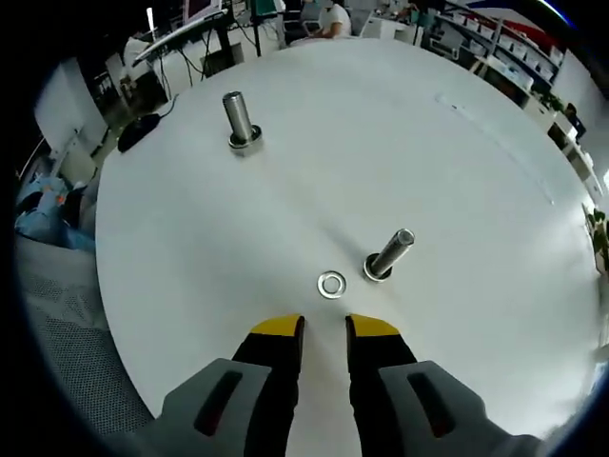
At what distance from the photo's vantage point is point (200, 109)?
25.6 cm

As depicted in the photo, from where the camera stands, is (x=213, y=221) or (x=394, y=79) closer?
(x=213, y=221)

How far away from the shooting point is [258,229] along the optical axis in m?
0.152

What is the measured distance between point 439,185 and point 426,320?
12.7 cm

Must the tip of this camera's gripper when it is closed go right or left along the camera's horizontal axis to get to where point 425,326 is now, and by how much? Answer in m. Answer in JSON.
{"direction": "right", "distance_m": 0.065}

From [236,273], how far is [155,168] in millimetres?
201

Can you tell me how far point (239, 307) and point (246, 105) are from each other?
266 mm

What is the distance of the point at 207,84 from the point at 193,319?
463mm

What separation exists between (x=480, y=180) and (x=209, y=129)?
348mm

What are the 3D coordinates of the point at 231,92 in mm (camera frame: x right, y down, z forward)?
(-77, -121, 139)

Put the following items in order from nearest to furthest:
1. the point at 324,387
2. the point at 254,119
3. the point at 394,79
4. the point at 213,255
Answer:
the point at 324,387 → the point at 213,255 → the point at 254,119 → the point at 394,79

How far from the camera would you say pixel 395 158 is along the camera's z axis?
0.184 metres

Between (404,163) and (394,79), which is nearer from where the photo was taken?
(404,163)

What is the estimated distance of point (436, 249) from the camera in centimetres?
14.1

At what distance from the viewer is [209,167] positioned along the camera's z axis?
0.186m

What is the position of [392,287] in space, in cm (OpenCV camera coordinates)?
(5.2, 4.2, 13.0)

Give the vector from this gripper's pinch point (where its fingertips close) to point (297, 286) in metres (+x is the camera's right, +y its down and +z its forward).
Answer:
(-0.025, -0.015, 0.005)

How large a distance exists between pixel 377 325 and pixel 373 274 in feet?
0.138

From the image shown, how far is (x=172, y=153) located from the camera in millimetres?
205

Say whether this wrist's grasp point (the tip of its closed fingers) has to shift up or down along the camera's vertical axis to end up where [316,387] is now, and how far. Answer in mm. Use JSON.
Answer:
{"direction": "down", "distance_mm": 50}

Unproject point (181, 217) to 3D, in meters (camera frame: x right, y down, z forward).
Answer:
(-0.129, -0.009, 0.159)

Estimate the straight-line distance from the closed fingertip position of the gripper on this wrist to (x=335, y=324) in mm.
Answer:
11

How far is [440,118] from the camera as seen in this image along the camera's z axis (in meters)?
0.228

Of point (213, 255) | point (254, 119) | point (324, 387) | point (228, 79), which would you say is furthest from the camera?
point (228, 79)

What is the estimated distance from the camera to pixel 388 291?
129mm

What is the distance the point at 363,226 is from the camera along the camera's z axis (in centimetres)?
15.1

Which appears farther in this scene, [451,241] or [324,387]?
[451,241]
